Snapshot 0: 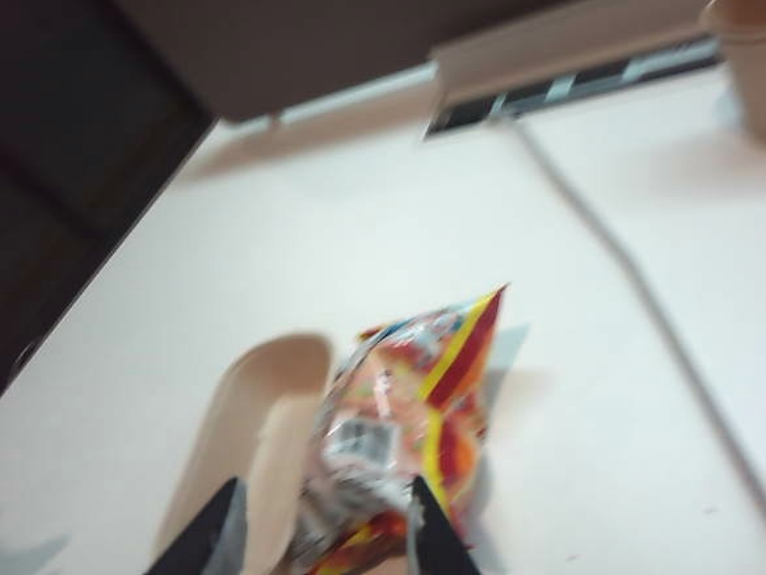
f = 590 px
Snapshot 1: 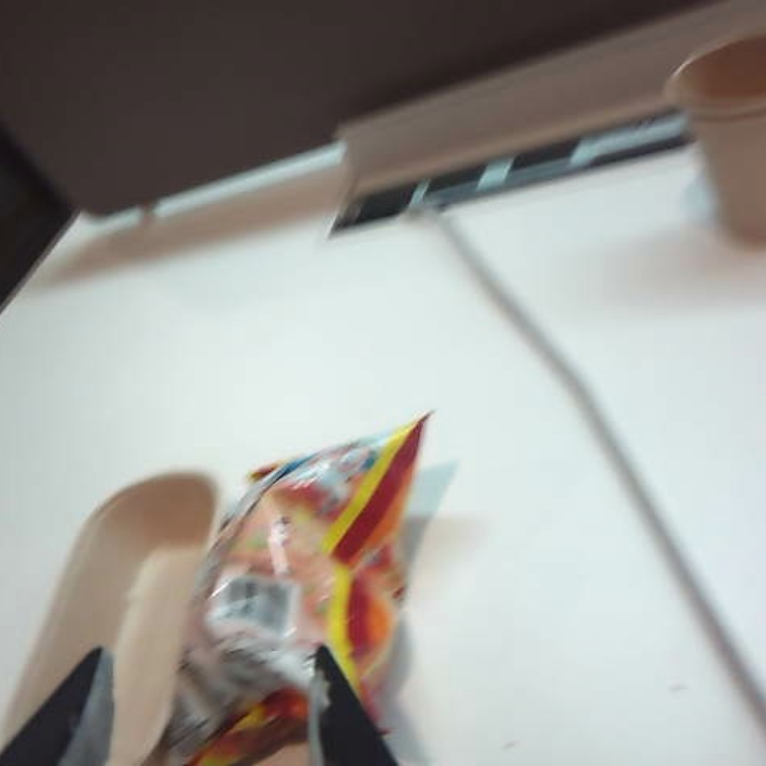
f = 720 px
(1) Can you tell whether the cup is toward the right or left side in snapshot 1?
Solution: right
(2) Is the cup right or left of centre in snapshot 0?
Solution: right
